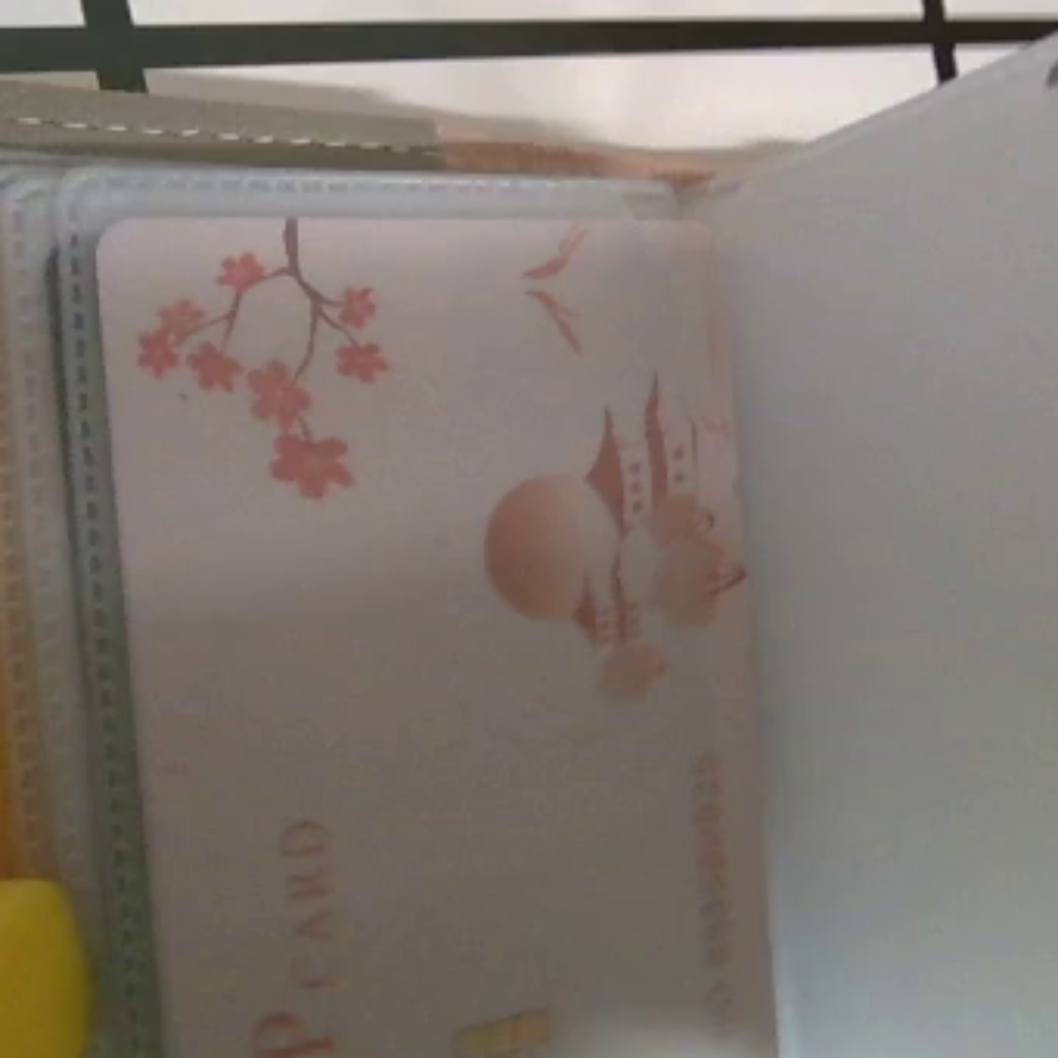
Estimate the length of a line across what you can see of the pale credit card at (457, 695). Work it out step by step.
True span ~ 5.8 cm
Edges: (89, 711), (746, 683)
Span in pixels = sqrt((746 - 89)**2 + (711 - 683)**2) = 658 px
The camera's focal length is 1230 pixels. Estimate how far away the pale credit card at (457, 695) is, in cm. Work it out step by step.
Distance = focal length * true span / span in pixels = 1230 * 5.8 / 658 = 10.8 cm
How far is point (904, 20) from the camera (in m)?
0.153
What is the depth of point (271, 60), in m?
0.114
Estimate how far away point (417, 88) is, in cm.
12.1
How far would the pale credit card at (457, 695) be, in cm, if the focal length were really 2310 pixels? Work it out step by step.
Distance = focal length * true span / span in pixels = 2310 * 5.8 / 658 = 20.4 cm
